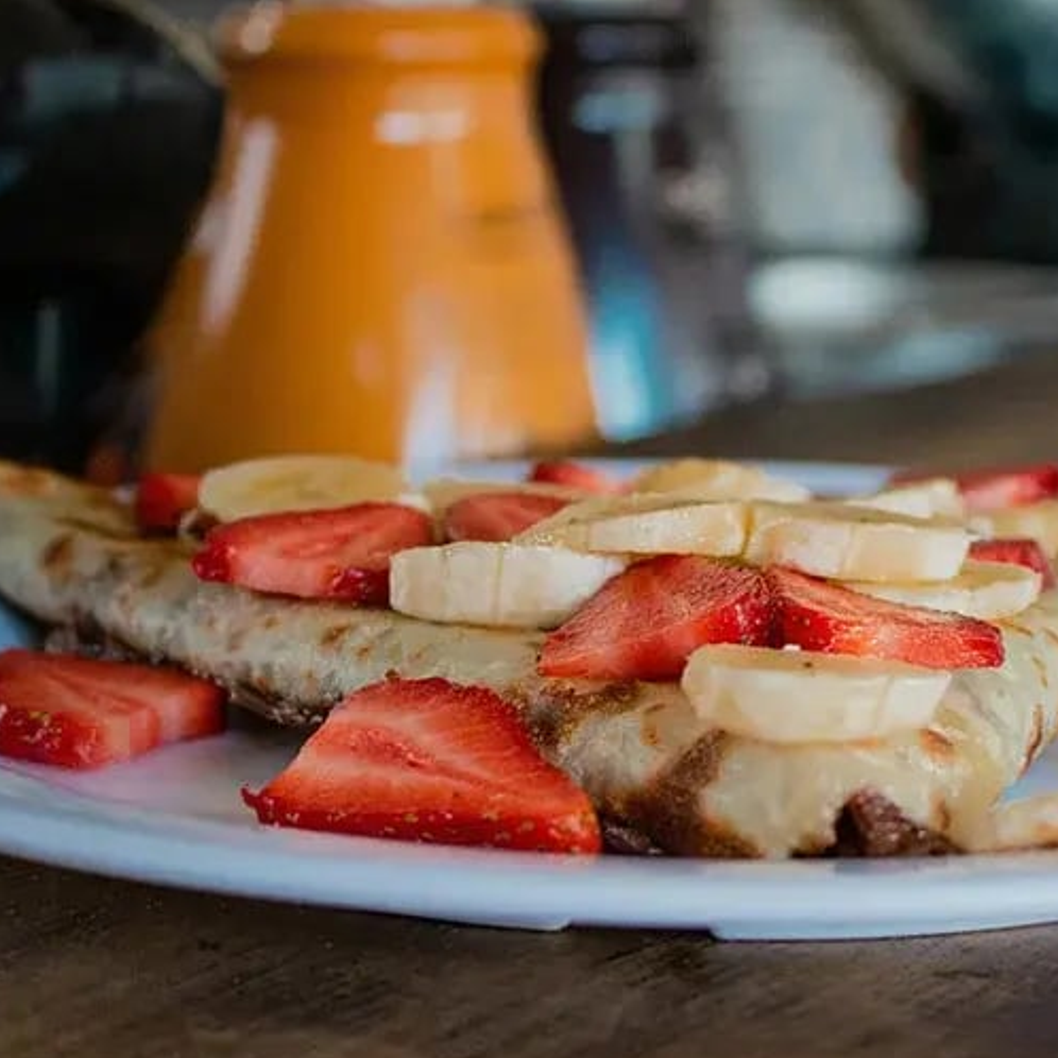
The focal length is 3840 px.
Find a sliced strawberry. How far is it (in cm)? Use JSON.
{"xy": [432, 774], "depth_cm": 44.1}
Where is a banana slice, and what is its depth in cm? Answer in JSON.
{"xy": [808, 693], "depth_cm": 43.5}
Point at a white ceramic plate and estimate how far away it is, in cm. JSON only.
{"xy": [171, 812], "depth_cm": 45.8}
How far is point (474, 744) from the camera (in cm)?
44.6
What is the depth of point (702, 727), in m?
0.444
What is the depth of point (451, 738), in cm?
44.7
